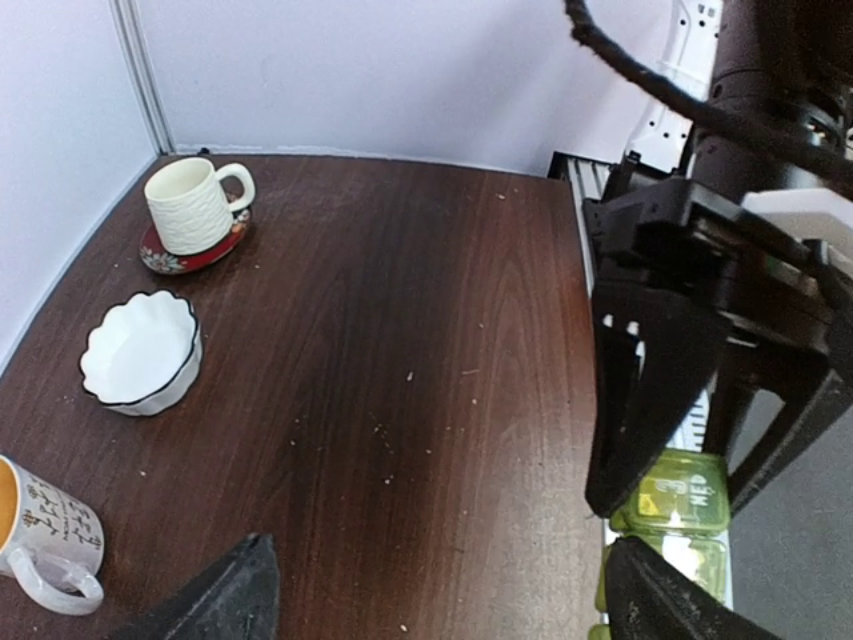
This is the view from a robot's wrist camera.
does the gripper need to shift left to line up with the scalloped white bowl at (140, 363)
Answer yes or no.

Yes

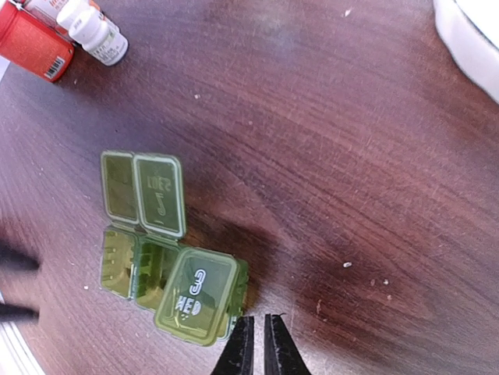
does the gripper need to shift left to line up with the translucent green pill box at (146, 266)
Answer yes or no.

Yes

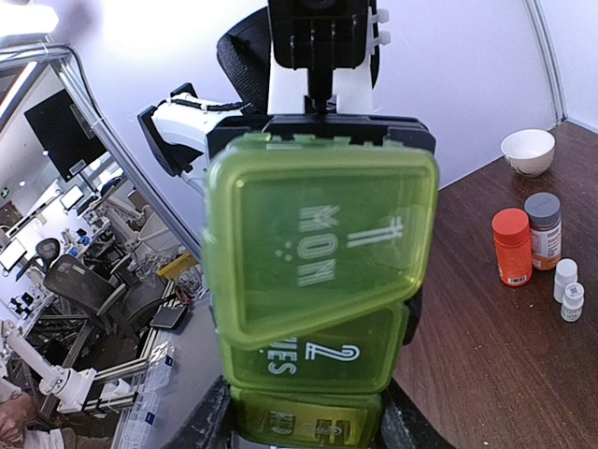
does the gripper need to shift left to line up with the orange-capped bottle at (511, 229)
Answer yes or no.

No

